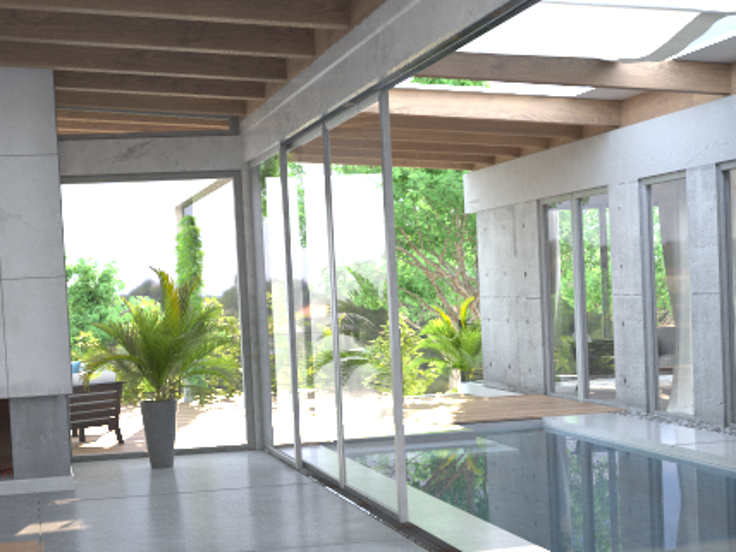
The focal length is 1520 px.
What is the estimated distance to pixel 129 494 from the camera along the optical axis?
11657 millimetres

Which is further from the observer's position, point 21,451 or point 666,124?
point 666,124

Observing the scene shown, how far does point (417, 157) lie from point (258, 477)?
9384 mm

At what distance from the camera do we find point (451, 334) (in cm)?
2279

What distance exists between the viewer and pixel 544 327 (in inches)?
762

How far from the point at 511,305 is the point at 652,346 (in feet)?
14.8

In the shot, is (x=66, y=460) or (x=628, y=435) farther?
(x=628, y=435)

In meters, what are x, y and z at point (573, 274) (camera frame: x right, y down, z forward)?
(2.44, -0.01, 18.26)

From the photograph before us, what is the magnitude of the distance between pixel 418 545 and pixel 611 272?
28.7ft

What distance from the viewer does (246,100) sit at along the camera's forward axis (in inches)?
551

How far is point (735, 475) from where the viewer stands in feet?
38.1

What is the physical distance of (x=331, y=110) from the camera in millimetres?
10663

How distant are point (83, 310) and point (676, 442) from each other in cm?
557

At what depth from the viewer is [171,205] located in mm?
14467

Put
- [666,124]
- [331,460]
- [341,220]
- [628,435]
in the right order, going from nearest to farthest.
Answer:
[341,220], [331,460], [628,435], [666,124]

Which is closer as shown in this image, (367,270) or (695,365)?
(367,270)

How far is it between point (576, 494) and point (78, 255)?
18.5 feet

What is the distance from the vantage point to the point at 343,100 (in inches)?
398

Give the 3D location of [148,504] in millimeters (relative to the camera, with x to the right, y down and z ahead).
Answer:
(-1604, 1671, 11025)

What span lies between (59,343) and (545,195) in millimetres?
8461

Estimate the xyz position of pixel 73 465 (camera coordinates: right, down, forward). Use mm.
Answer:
(-2727, 1747, 13941)

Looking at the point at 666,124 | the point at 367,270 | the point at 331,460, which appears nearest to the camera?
the point at 367,270

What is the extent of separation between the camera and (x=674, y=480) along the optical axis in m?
11.5
